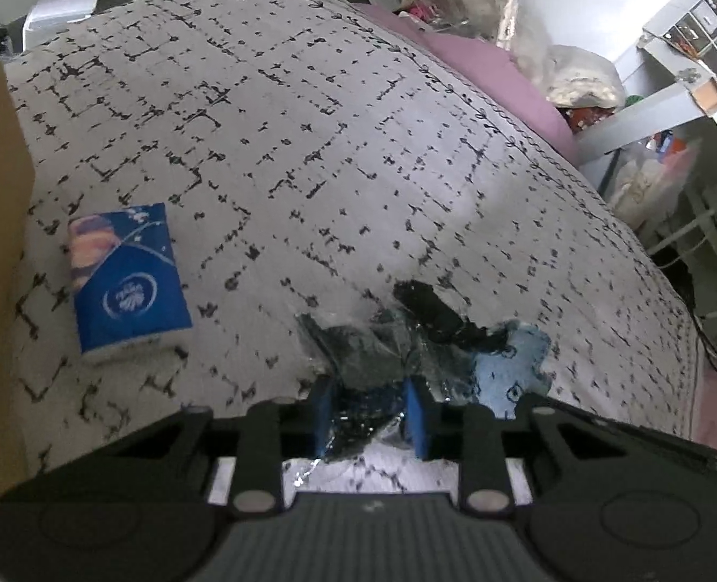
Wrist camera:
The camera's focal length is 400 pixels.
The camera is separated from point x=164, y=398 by 15.7 centimetres.
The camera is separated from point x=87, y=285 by 14.3 centimetres.
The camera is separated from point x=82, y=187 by 17.8 centimetres.
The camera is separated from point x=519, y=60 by 49.1 centimetres.
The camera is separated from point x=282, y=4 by 32.2 centimetres.
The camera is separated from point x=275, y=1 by 32.0 centimetres.
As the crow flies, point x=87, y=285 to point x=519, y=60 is 60.4 centimetres.
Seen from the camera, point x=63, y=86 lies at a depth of 19.0 centimetres.
